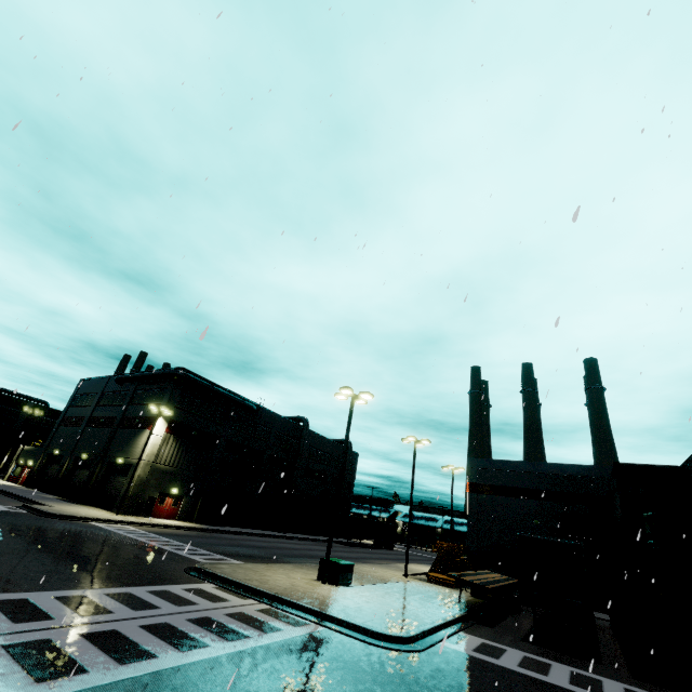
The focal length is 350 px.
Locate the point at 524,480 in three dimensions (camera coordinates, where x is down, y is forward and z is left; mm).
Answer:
(12997, 33406, -17277)

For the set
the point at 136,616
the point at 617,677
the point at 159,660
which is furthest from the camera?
the point at 617,677

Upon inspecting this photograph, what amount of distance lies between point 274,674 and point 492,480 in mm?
32371

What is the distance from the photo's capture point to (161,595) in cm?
1156

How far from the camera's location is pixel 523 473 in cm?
3372

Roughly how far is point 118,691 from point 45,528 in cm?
1984

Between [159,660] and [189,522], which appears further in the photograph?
[189,522]

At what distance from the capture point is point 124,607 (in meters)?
9.88

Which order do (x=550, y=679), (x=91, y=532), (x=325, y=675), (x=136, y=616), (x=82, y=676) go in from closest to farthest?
(x=82, y=676) < (x=325, y=675) < (x=136, y=616) < (x=550, y=679) < (x=91, y=532)

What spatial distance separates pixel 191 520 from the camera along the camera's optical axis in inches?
1478

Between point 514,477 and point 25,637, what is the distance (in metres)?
36.1

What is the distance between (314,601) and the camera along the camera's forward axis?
13242 millimetres

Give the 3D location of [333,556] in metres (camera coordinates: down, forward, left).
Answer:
(19.98, 32.88, 1.18)

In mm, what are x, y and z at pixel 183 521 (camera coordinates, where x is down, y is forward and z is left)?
(18599, 36625, 17225)

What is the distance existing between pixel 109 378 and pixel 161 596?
43488mm

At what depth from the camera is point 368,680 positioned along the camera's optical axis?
8070 mm

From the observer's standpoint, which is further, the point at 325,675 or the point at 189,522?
the point at 189,522

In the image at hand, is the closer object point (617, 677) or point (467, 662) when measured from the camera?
point (467, 662)

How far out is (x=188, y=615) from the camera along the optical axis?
10.1m

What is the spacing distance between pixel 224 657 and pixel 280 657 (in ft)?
4.55

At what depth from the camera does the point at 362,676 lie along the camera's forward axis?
8250 millimetres

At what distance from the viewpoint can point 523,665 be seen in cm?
1123

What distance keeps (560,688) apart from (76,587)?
1468 centimetres
